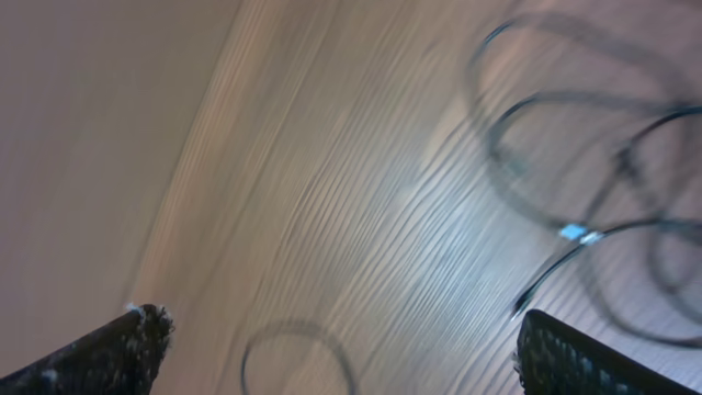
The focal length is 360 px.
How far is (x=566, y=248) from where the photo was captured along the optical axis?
13.87 inches

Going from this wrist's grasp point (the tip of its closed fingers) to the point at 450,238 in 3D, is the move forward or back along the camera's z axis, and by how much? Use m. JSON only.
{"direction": "forward", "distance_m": 0.310}

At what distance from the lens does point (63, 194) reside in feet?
1.636

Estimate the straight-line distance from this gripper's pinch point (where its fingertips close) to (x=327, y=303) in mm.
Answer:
400

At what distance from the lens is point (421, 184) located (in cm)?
42.0

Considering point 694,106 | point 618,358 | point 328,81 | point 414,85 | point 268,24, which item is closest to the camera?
point 618,358

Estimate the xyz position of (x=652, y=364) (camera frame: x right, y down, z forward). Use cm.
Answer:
(27.8, 15.4, 32.2)

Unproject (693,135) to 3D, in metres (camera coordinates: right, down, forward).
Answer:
(0.303, -0.053, 0.309)

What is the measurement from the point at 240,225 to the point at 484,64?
1.316ft

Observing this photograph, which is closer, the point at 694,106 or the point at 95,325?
the point at 694,106

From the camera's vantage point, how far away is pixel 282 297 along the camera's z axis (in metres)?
0.512

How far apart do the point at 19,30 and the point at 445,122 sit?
472 millimetres

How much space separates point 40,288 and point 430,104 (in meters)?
0.641

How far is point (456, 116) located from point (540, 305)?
0.717 feet

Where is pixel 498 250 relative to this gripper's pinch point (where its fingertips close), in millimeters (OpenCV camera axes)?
(162, 24, 287)

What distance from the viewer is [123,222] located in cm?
59.8

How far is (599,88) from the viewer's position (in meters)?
0.340

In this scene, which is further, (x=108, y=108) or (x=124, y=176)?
(x=124, y=176)

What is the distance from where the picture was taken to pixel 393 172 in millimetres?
436

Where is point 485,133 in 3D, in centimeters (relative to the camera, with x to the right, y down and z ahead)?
(15.0, -6.8, 38.7)

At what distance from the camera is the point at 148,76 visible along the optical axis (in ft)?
1.648

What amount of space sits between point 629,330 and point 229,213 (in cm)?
51.3

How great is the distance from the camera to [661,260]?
319mm

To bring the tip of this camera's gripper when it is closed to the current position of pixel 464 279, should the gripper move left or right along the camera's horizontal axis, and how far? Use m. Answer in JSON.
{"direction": "right", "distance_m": 0.131}

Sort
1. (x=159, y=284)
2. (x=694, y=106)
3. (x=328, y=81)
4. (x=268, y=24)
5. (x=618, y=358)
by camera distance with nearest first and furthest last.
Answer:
1. (x=618, y=358)
2. (x=694, y=106)
3. (x=328, y=81)
4. (x=268, y=24)
5. (x=159, y=284)

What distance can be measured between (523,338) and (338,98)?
41.6 cm

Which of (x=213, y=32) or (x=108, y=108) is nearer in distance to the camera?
(x=108, y=108)
